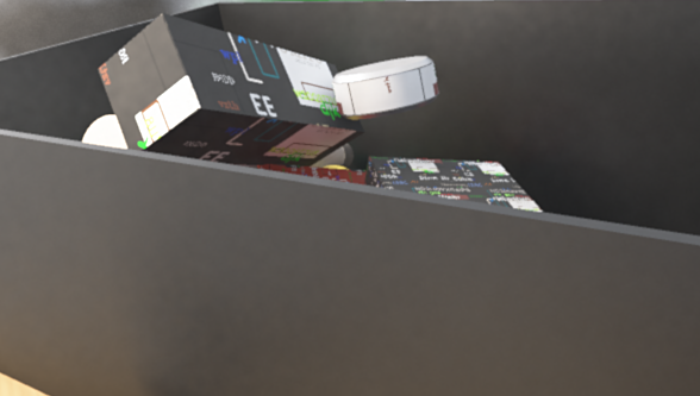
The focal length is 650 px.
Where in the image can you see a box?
(223, 98)

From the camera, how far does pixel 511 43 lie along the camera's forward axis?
0.60 meters

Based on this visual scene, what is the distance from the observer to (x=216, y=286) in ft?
1.07

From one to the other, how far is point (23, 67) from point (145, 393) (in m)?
0.35

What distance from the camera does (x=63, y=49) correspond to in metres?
0.64

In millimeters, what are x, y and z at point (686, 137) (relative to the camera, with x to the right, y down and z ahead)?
(293, -53, 542)

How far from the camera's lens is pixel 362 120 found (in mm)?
739

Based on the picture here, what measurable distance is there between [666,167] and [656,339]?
1.359 feet

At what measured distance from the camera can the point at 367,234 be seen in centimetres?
25.4

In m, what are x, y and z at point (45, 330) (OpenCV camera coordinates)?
(-0.207, 0.091, 0.466)

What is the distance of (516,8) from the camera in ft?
1.91

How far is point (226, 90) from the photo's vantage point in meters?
0.44

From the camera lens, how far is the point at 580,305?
211 millimetres

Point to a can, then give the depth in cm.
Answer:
(386, 88), 50.0 cm

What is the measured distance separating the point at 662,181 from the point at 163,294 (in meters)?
0.44
